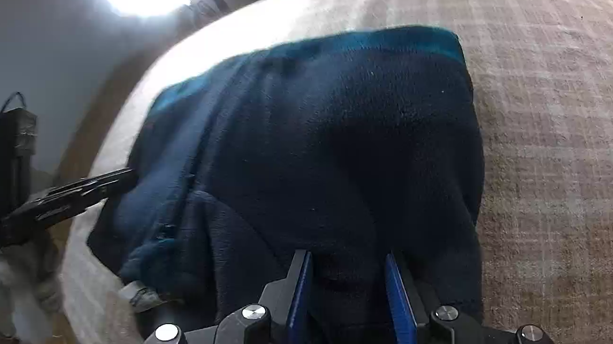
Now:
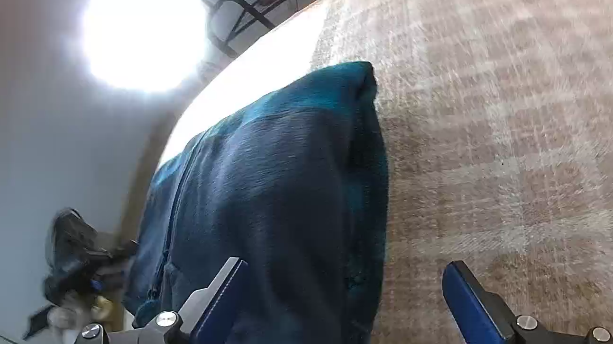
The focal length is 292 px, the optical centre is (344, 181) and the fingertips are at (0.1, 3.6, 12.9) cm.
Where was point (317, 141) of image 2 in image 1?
[462, 86]
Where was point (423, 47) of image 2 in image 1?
[490, 41]
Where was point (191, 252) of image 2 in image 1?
[250, 178]
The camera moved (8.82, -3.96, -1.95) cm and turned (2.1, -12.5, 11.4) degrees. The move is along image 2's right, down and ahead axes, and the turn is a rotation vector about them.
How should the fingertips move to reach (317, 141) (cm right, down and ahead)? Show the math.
Match in image 1: (462, 86)
Lens distortion: noticeable, but triangulation still works here
Corrected for the turn = (462, 86) rotated by (-2.1, 12.5, -11.4) degrees = (518, 57)
Disparity in x = 518 - 317 = 201 px
Pixels from centre = 518 - 344 = 174 px
Depth = (focal length · move right - pixels from centre · move ahead) / disparity = (292 · 8.82 - 174 · (-1.95)) / 201 = (2575.44 - (-339.3)) / 201 = 2914.74 / 201 = 14.5 cm
Right of the camera = (x - centre x) · depth / focal length = (317 - 344) · 14.5 / 292 = -1.3 cm
Down from the camera = (y - centre y) · depth / focal length = (141 - 181) · 14.5 / 292 = -2.0 cm
From the fingertips = (right, down, depth) - fingertips = (-1.3, -2.0, 14.5) - (0.1, 3.6, 12.9) = (-1.4, -5.6, 1.6) cm
Between the fingers? no
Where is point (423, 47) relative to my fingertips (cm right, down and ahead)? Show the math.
Match in image 1: (490, 41)
Lens distortion: too large to triangulate
Depth ≈ 21.9 cm
Right of the camera ≈ 6.6 cm
Down from the camera ≈ -11.2 cm
From the fingertips = (right, down, depth) - fingertips = (6.6, -11.2, 21.9) - (0.1, 3.6, 12.9) = (6.5, -14.8, 9.0) cm
Between the fingers? no
